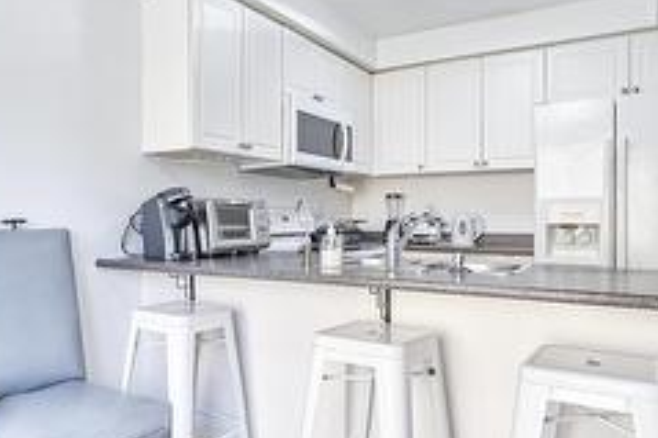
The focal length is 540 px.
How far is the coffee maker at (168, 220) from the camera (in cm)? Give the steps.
Edges: (169, 188), (168, 260)
True span ≈ 32.2 cm
Span in pixels = √((169 - 168)² + (260 - 188)²) = 72 px
Distance = focal length · true span / span in pixels = 540 · 32.2 / 72 = 241.5 cm
